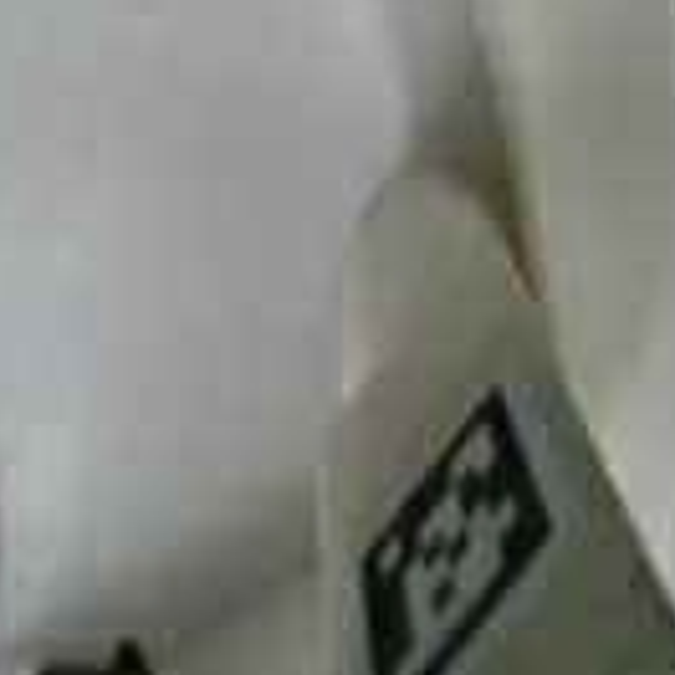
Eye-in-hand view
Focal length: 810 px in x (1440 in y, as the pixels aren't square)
**Question:** What's the camera depth reading for the point at [370, 63]? Tell me briefly.
**Answer:** Its depth is about 13.7 cm.

**Question:** Tell me if the point at [84, 69] is beyond 30 cm from the camera. Yes or no?
**Answer:** no

**Question:** Looking at this photo, what's the depth of the point at [288, 258]? Tell me briefly.
**Answer:** Roughly 14.4 cm from the viewpoint.

**Question:** How far from the camera would you say the point at [130, 319] is? Tell me briefly.
**Answer:** About 14.6 cm.

**Question:** How far into the scene is the point at [350, 23], counting from the camera? Tell me briefly.
**Answer:** 13.6 cm from the camera.

